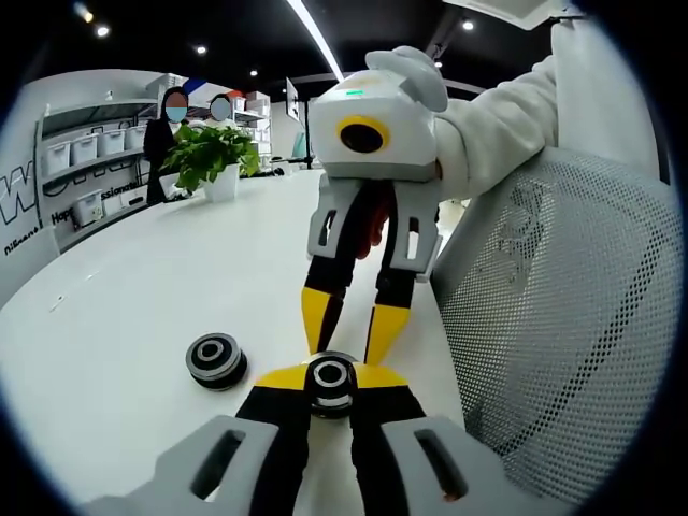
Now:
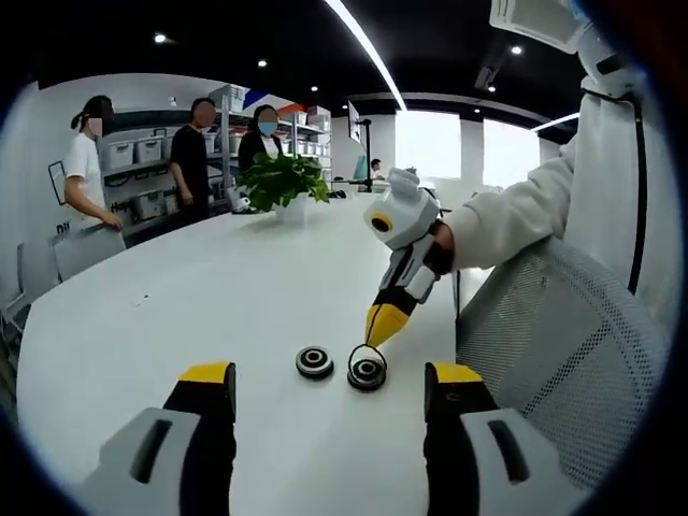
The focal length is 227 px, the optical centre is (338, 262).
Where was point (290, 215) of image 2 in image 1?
[220, 193]
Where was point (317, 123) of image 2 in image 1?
[256, 108]
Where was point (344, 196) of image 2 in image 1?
[282, 173]
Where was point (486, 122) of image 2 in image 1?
hidden
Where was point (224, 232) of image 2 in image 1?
[150, 221]
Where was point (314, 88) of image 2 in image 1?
[253, 73]
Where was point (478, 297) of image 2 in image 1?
[453, 243]
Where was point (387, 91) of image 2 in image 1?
[329, 72]
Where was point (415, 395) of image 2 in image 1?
hidden
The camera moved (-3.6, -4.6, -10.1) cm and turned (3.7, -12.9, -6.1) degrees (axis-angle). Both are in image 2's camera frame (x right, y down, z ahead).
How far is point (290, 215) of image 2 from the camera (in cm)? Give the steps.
Match in image 1: (220, 193)
Lens distortion: too large to triangulate
Depth: about 88.7 cm
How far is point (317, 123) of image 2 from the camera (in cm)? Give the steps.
Match in image 1: (256, 108)
Lens distortion: too large to triangulate
Depth: about 384.4 cm
